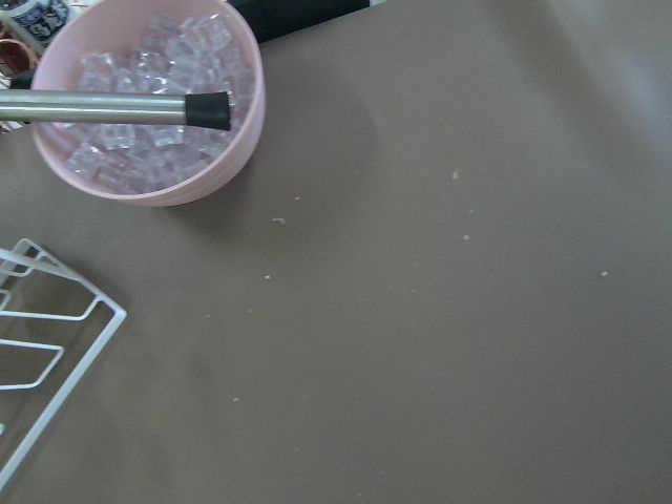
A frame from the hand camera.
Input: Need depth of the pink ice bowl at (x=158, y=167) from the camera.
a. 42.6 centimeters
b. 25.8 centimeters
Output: a
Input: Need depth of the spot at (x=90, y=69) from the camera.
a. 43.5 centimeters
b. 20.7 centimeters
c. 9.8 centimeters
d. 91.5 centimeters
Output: a
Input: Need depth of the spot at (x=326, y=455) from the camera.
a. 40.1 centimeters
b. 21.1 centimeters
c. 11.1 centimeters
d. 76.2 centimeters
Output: a
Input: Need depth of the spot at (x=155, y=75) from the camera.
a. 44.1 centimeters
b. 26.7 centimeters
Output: a
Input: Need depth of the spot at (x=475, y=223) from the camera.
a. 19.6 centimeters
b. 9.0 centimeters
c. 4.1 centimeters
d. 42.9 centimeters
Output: d
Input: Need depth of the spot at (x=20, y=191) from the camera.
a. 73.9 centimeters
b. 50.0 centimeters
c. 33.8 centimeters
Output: b
